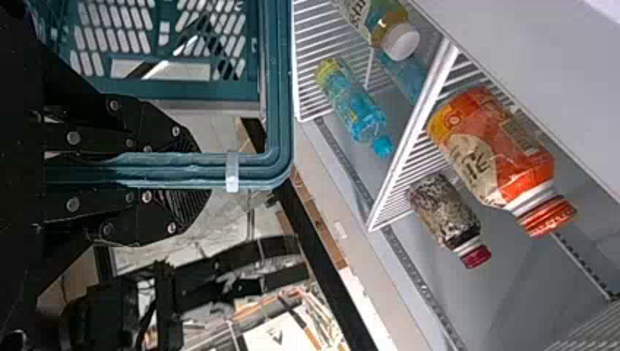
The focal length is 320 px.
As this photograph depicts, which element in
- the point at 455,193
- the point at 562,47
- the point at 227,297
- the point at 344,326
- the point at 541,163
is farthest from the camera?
the point at 344,326

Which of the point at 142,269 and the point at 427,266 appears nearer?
the point at 142,269

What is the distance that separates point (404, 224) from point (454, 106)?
36.9cm

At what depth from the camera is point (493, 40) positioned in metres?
0.13

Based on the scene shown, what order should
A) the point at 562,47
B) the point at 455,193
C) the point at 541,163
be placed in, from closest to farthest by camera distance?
the point at 562,47, the point at 541,163, the point at 455,193

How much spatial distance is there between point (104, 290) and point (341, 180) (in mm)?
437

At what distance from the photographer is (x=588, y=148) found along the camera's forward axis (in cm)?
11.1

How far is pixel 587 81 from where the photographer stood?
10.4 centimetres

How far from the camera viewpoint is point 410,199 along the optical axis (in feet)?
1.56

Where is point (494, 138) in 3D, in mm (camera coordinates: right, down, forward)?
(151, -30, 258)

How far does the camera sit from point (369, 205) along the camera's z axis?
626 millimetres

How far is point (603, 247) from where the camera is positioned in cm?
56.4

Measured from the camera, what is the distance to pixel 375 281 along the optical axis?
0.56m

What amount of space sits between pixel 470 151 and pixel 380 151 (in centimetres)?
25.6

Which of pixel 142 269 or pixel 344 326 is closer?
pixel 142 269

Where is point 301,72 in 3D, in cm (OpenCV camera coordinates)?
(-1.6, -19.6, 60.6)

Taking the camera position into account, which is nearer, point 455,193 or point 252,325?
point 455,193

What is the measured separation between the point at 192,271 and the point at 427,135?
0.29 meters

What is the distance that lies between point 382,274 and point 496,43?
0.50 metres

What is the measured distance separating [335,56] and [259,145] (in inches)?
10.01

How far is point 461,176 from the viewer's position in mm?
290

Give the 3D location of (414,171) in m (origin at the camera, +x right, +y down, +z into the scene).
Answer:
(0.142, -0.004, 0.430)

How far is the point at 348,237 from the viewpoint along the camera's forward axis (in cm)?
59.7
